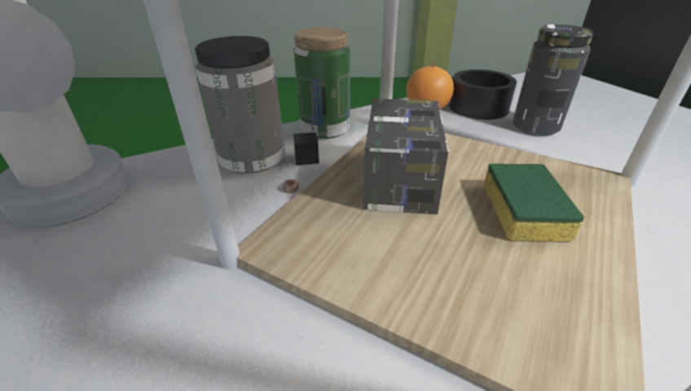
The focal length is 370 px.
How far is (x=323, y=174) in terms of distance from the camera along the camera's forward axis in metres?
0.429

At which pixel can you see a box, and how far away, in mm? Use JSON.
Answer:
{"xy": [404, 156], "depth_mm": 333}

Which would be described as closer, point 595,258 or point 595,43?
point 595,258

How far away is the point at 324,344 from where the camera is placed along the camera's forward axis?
0.266 m

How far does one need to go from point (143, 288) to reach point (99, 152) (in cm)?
20.7

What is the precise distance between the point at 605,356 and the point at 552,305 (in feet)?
0.146

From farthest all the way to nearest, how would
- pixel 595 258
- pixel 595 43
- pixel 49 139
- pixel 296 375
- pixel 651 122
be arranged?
1. pixel 595 43
2. pixel 651 122
3. pixel 49 139
4. pixel 595 258
5. pixel 296 375

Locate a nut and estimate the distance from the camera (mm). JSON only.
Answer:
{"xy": [290, 186], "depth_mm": 414}

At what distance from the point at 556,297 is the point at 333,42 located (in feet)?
1.170

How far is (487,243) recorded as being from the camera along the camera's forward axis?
33.4 centimetres

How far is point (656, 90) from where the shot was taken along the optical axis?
688mm

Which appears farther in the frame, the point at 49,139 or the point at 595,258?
the point at 49,139

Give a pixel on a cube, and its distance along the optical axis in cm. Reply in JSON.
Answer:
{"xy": [306, 148], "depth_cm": 45.4}

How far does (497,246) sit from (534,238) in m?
0.034

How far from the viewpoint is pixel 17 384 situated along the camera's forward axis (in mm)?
245

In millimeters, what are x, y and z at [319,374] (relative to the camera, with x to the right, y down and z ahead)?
(-17, 120, 248)

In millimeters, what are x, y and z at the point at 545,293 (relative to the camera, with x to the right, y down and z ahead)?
(155, 76, 288)

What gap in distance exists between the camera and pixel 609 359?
24.4 centimetres

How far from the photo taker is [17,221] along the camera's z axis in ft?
1.206

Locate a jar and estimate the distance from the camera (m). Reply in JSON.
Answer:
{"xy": [241, 102], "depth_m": 0.394}

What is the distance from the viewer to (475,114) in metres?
0.568
